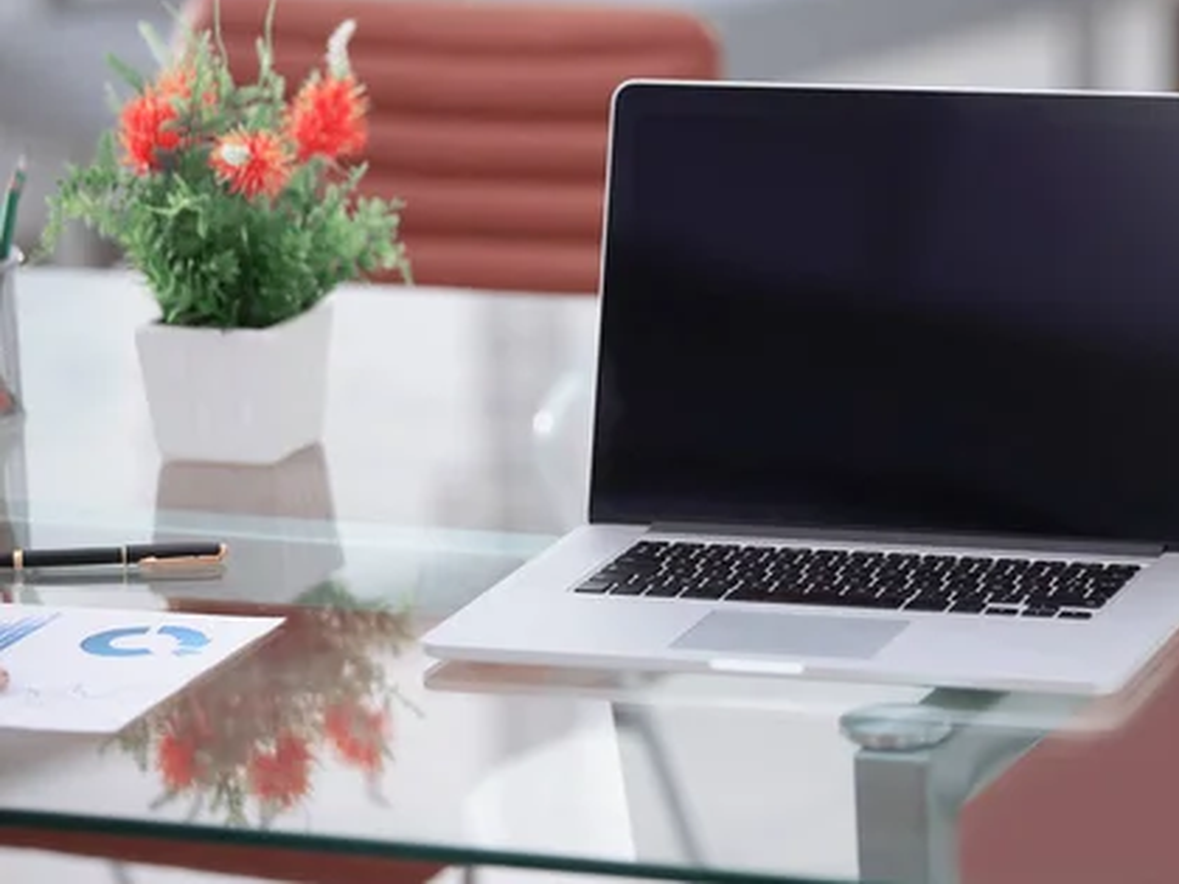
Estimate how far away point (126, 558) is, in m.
2.740
